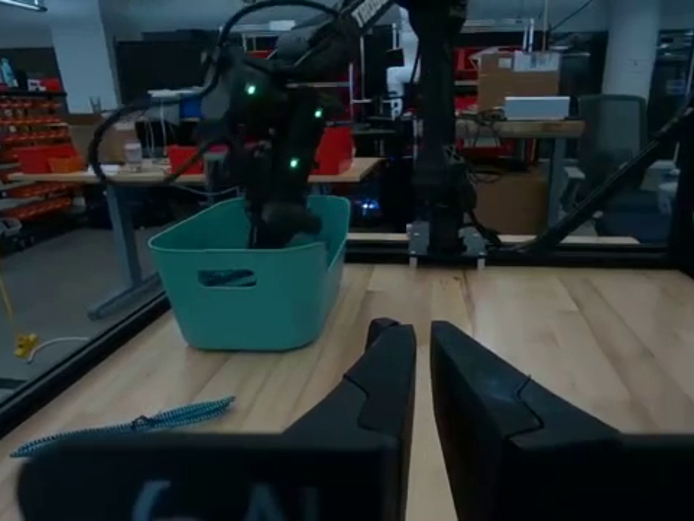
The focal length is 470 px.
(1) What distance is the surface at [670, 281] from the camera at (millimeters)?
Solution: Looks like 657 millimeters.
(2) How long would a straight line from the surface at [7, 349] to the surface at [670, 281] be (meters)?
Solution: approx 2.853 meters
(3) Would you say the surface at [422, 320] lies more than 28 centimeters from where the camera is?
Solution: Yes
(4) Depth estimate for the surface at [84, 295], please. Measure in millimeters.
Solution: Approximately 3095 millimeters.
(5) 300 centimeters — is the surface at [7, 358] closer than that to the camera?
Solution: Yes
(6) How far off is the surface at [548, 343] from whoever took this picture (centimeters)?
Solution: Close to 50.8 centimeters.
